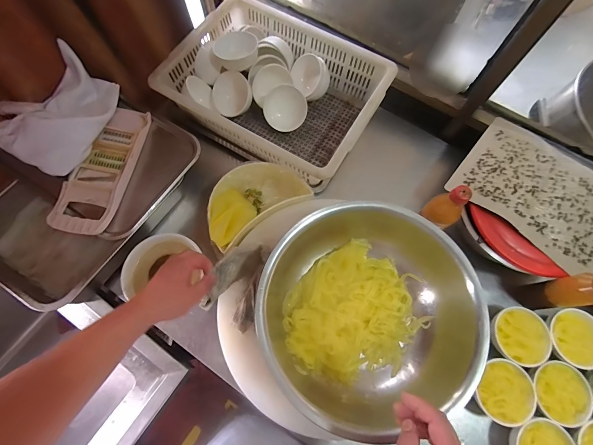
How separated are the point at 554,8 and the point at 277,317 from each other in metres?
0.727

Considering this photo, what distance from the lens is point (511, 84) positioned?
1.926 metres

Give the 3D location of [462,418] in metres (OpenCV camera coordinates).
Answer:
(0.357, 0.422, 0.651)

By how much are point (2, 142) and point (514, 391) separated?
1179mm

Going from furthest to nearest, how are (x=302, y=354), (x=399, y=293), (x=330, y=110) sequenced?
(x=330, y=110) → (x=399, y=293) → (x=302, y=354)

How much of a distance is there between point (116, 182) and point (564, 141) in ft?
3.446

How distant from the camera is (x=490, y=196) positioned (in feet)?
2.149

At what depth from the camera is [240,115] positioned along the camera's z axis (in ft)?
2.696

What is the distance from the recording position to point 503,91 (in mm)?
1962

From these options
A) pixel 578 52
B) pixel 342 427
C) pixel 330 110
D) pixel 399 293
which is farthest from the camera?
pixel 578 52

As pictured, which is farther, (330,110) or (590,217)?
(330,110)

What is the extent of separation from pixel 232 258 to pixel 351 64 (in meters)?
0.598

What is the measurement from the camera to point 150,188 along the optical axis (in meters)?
0.680

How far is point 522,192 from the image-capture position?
657 mm

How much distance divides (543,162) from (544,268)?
0.248 metres

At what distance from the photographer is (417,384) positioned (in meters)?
0.522

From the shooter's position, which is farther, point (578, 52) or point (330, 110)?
point (578, 52)

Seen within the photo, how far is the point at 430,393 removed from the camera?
1.639 ft

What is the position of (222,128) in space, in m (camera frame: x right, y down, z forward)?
(-0.193, -0.246, 0.788)

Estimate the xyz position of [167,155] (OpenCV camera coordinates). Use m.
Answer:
(-0.302, -0.156, 0.709)

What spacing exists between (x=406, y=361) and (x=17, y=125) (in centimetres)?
92.7

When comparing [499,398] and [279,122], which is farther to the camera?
[279,122]

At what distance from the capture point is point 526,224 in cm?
63.7
